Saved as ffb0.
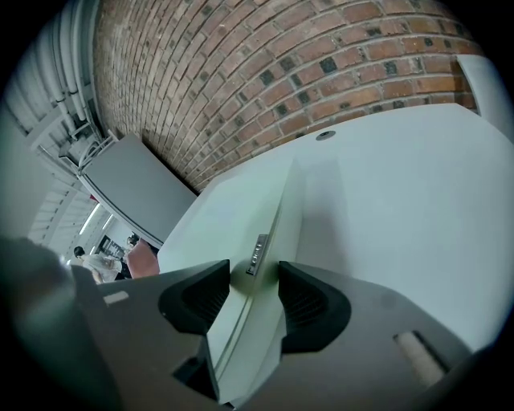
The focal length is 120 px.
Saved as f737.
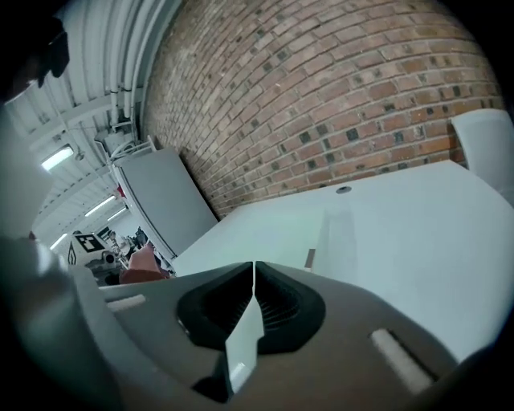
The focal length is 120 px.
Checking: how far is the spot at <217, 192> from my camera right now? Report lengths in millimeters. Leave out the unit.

1033

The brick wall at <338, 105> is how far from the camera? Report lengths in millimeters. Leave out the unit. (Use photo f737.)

325

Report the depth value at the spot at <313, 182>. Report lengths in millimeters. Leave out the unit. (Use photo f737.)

544

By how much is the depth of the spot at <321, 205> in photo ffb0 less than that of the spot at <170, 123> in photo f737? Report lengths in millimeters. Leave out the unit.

743

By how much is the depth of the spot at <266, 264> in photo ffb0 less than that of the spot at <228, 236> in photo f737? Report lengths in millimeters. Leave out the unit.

460

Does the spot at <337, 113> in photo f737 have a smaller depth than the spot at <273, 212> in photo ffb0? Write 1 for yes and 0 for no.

0

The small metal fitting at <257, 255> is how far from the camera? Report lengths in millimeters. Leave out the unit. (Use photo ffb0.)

103

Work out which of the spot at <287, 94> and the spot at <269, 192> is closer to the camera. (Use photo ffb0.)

spot at <269, 192>

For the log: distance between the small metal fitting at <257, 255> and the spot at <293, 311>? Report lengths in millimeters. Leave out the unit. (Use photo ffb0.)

54

